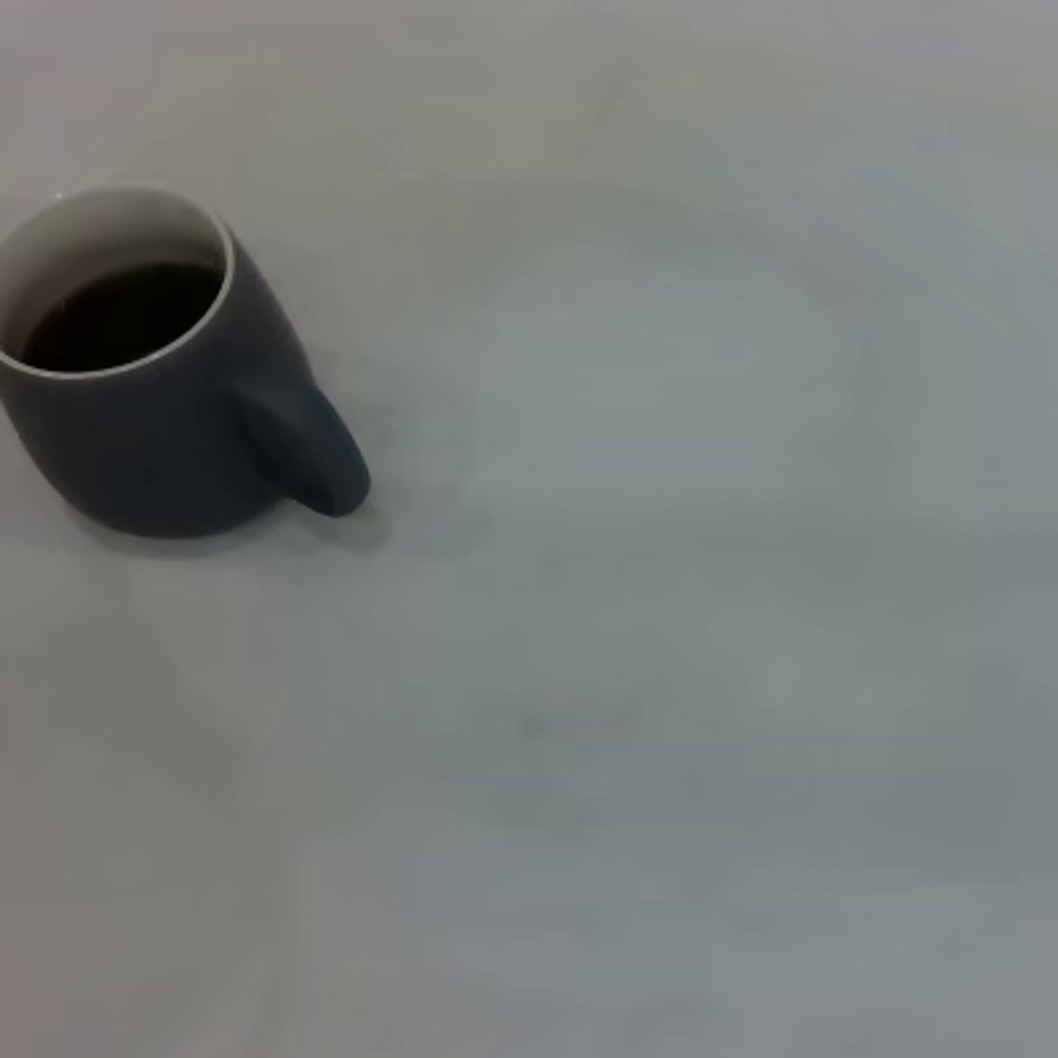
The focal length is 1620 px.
Am I right that the cup is wider than 20 centimetres? Answer yes or no.

No.

How far is the cup from me, looking through this camera? A rough figure will do. Spell it out.

Fifty centimetres.

